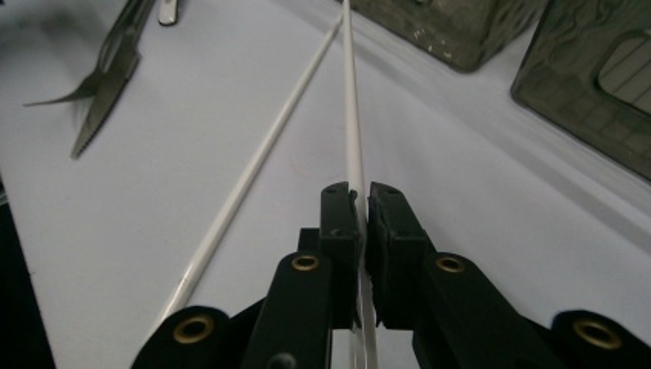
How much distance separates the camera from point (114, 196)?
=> 20.5 cm
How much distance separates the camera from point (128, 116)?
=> 23.7 cm
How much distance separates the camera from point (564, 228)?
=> 15.0 cm
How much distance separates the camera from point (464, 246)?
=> 15.4 cm
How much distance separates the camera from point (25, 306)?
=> 18.1 cm
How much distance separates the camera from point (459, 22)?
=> 17.9 cm
